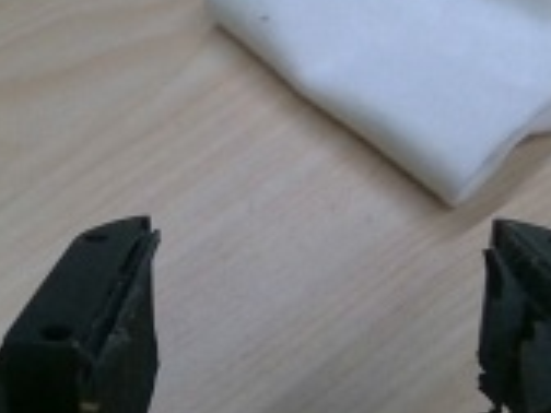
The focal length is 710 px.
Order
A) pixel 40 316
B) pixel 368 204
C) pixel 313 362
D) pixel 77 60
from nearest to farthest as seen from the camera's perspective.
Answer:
pixel 40 316 < pixel 313 362 < pixel 368 204 < pixel 77 60

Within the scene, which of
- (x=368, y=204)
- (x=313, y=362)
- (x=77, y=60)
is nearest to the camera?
(x=313, y=362)

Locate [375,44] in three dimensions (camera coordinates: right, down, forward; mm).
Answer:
(23, -37, 166)

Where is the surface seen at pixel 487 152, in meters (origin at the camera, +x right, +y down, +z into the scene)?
(0.044, -0.011, 0.150)

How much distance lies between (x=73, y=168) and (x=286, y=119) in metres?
0.05

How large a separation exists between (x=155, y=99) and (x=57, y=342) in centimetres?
10.8

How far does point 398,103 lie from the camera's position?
0.16 metres

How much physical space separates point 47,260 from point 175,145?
0.04 m

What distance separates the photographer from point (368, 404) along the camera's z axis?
0.421 feet

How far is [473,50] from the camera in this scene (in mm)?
163

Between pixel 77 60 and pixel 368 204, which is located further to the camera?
pixel 77 60

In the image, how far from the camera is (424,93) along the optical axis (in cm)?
15.7

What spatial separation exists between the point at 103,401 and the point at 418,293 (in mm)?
83

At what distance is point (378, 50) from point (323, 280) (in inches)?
2.23

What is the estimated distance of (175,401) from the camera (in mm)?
129

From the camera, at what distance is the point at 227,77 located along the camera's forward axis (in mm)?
175

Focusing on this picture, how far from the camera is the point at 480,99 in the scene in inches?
6.15

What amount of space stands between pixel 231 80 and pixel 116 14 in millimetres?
39

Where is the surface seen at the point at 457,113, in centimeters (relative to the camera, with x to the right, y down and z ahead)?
(3.9, -2.0, 15.4)

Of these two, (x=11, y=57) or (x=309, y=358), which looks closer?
(x=309, y=358)

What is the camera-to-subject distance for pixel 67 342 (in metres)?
0.07

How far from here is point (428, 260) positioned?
0.14 metres

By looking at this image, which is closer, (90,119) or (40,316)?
(40,316)
